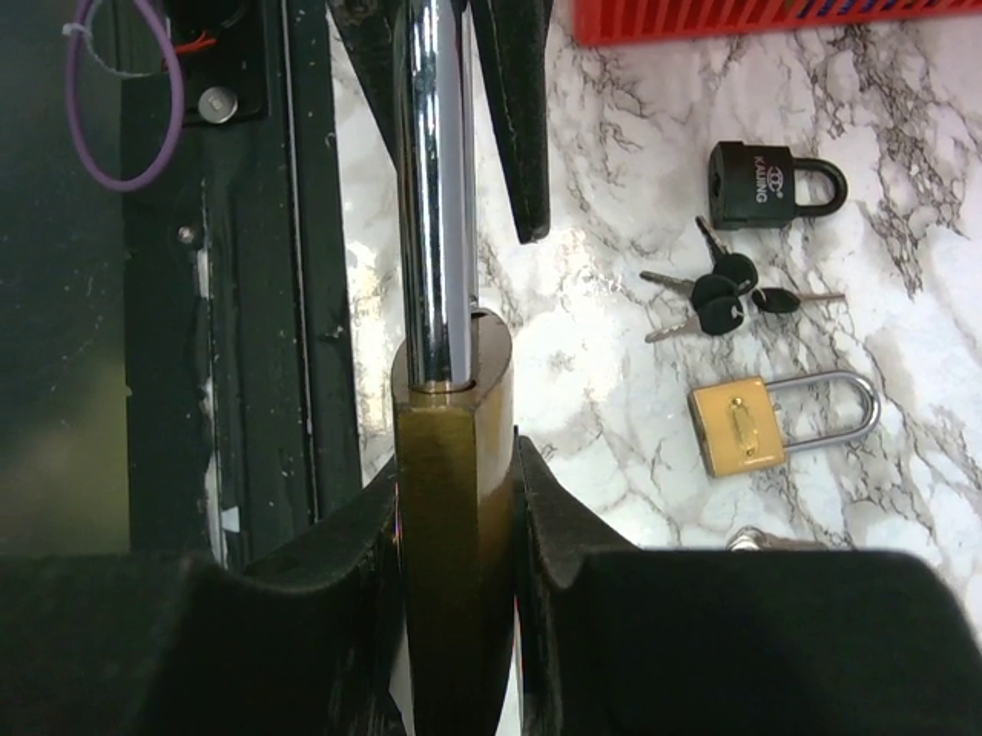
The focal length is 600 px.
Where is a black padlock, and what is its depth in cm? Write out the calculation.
Position in the image: (752, 177)
Opposite edges: (709, 185), (846, 185)
Span in the image = 846 - 709 = 137 px
Real span ≈ 9.0 cm
Distance from the camera = focal length × real span / span in the image = 600 × 9.0 / 137 = 39.4 cm
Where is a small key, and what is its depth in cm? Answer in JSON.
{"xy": [721, 315], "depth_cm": 38.9}
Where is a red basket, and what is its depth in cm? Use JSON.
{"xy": [639, 23], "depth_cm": 40.4}
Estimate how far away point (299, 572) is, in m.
0.072
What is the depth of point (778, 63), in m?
0.429
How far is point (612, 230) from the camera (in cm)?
41.6
